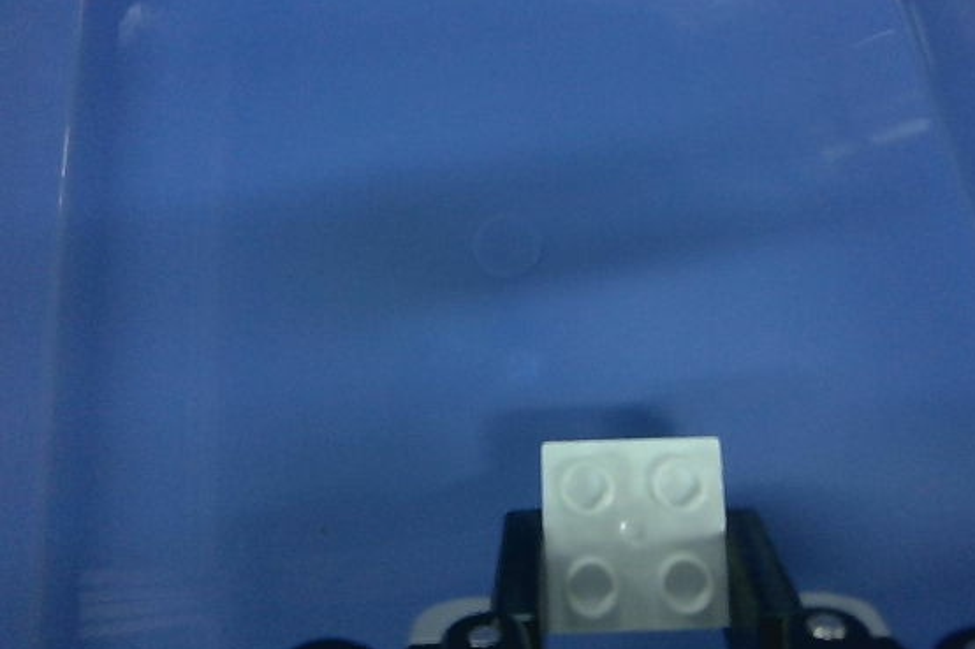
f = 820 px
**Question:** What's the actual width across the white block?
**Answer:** Side to side, the width of the white block is about 31 mm.

